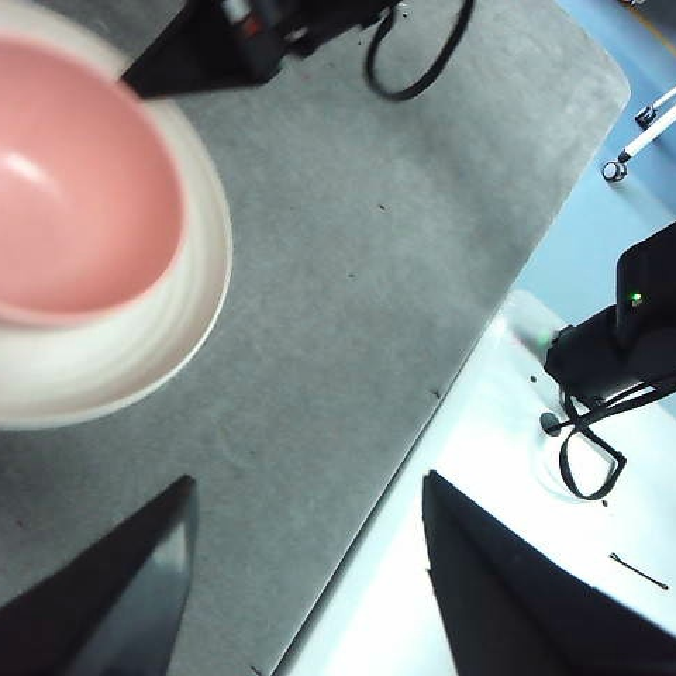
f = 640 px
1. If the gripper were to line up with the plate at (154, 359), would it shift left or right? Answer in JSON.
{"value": "left"}
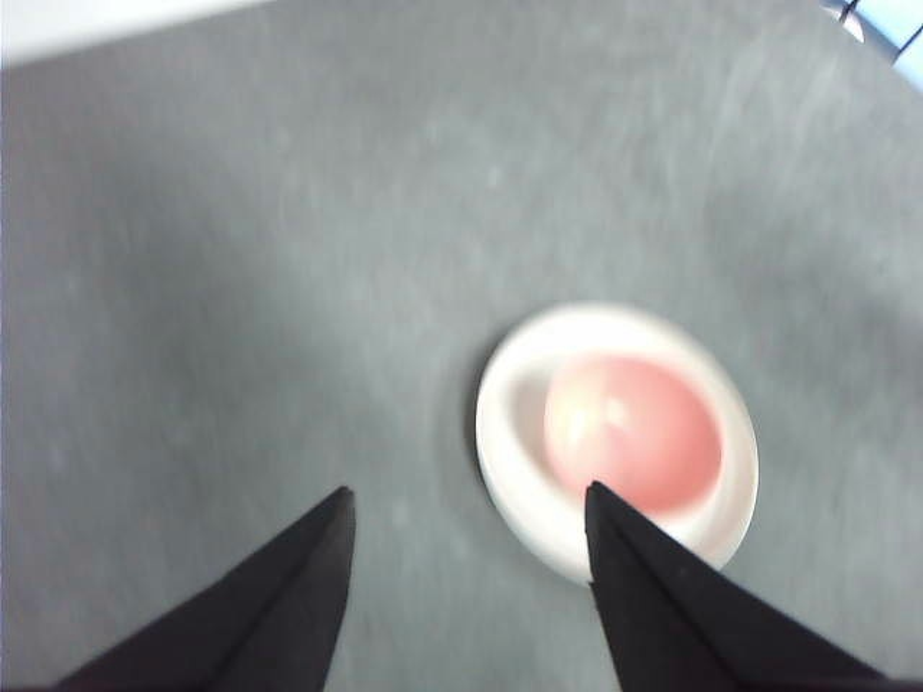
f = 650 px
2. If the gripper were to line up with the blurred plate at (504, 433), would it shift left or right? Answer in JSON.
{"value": "right"}
